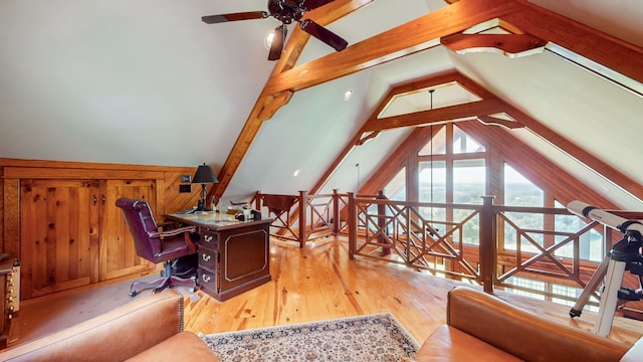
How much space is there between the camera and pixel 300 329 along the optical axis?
2.07 meters

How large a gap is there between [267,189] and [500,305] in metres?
4.40

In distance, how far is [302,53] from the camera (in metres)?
2.97

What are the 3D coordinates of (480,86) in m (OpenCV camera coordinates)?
(2.62, -1.54, 3.98)

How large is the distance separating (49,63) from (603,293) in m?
4.52

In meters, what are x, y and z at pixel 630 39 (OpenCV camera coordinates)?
(1.73, -0.79, 1.35)

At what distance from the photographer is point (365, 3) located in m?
2.04

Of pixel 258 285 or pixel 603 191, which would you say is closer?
pixel 258 285

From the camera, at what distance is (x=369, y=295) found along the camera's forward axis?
8.95 ft

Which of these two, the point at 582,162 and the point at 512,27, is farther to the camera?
the point at 582,162

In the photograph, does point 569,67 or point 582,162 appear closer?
point 569,67

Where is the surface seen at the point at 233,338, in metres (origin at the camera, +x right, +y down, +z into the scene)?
(-0.71, 1.28, 1.96)

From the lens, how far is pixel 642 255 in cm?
167

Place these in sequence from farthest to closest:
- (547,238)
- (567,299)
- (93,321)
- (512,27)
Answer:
(547,238), (567,299), (512,27), (93,321)

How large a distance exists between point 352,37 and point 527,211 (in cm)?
288

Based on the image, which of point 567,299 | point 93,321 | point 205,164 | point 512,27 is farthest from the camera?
point 205,164

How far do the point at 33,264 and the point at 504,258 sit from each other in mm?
8027

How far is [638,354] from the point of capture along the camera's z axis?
0.84 m

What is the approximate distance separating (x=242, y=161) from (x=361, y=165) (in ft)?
12.8

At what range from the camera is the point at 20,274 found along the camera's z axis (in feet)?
7.92

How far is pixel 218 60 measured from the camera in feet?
8.38

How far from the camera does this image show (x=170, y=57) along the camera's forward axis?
2.29 metres

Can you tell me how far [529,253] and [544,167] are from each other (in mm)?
1978
